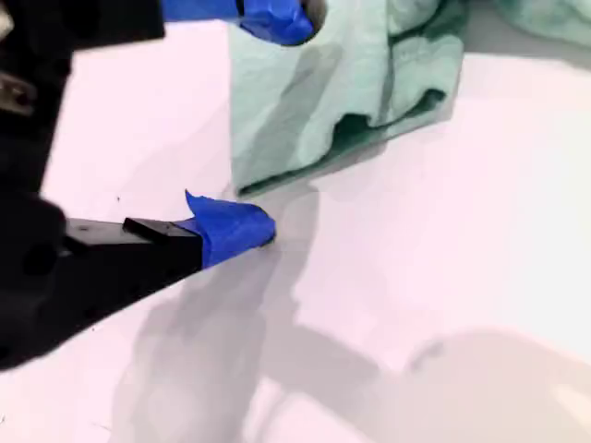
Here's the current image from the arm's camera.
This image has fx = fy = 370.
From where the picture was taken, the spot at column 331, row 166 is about 0.159 m away.
